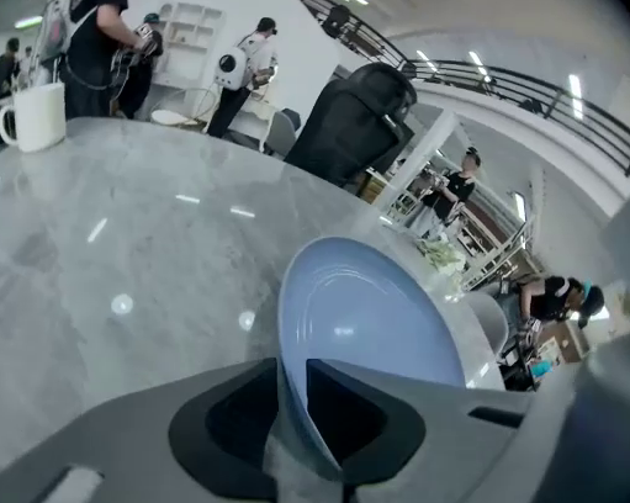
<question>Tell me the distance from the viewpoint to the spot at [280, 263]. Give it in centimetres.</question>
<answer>It's about 19.1 centimetres away.</answer>
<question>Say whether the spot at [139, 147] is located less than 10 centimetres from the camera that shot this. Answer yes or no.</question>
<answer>No</answer>
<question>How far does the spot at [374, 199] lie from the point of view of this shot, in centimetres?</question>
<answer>387.1 centimetres from the camera.</answer>
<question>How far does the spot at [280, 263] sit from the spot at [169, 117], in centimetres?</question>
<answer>Roughly 175.3 centimetres.</answer>
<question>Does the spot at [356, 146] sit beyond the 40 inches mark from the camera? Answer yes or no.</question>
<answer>No</answer>
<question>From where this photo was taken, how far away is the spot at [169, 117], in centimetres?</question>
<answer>I'd estimate 104.1 centimetres.</answer>
